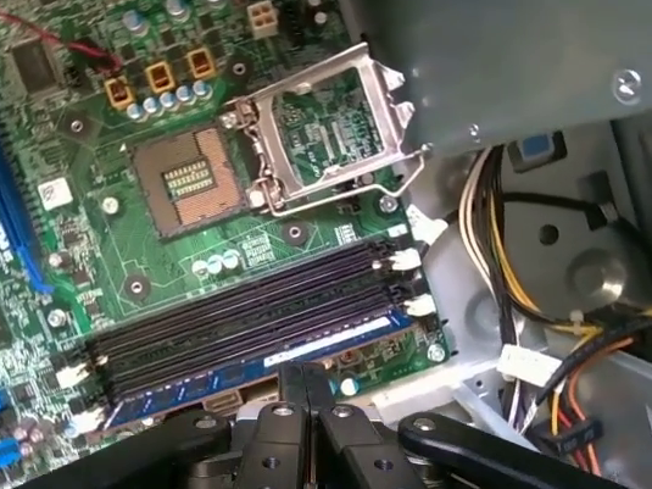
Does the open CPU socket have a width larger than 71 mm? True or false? False
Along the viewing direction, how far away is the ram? 192 mm
